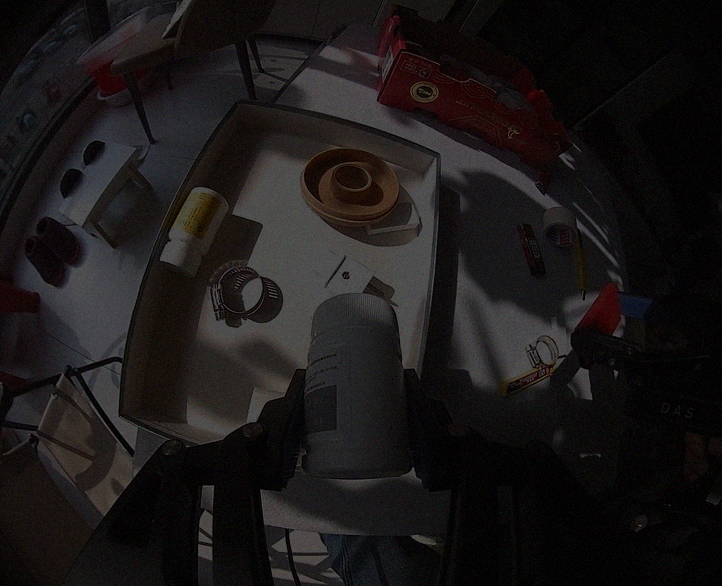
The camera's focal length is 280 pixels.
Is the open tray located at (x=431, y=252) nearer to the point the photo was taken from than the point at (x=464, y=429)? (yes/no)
No.
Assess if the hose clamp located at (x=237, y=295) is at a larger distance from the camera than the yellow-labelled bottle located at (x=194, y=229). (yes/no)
Yes.
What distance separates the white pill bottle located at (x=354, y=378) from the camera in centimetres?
8.9
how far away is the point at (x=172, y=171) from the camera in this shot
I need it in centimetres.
70.5
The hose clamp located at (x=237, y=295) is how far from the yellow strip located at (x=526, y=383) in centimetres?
28.9
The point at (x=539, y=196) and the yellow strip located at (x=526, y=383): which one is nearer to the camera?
yellow strip located at (x=526, y=383)
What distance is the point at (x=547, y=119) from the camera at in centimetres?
28.8
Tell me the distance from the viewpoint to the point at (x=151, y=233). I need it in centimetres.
66.0
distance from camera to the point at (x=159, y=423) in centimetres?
14.9
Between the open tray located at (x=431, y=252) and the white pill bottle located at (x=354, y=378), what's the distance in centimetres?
15.5
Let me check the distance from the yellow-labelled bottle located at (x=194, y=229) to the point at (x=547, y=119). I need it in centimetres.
51.0
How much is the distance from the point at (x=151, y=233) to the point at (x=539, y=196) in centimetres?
95.9
